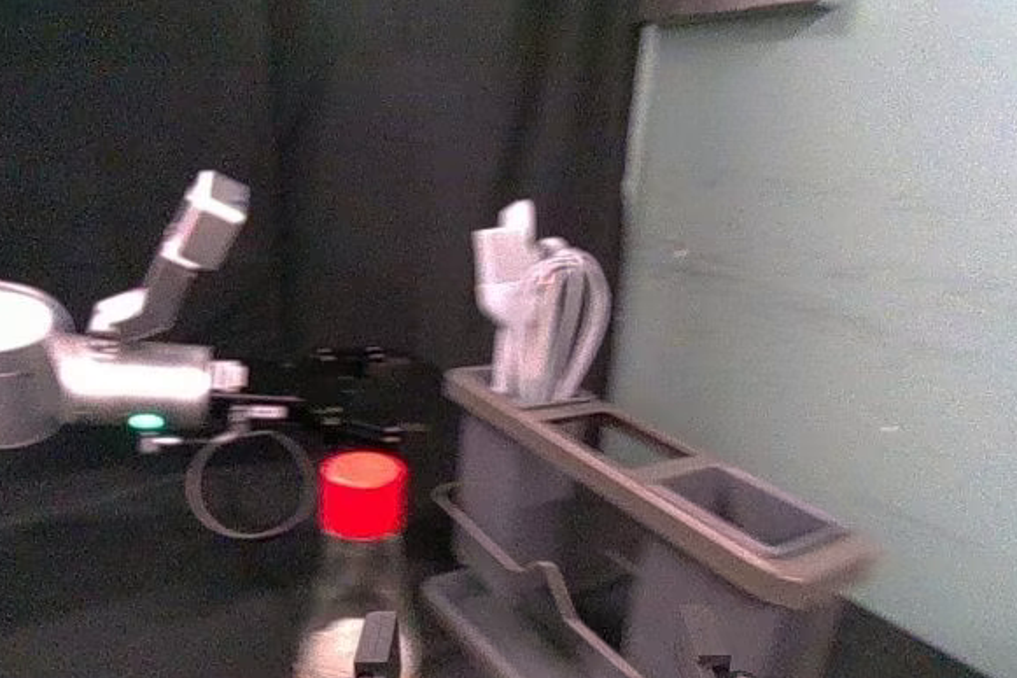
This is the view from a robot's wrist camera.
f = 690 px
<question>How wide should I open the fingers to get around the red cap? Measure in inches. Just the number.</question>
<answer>1.2</answer>
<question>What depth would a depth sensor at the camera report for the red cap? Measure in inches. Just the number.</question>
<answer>9.7</answer>
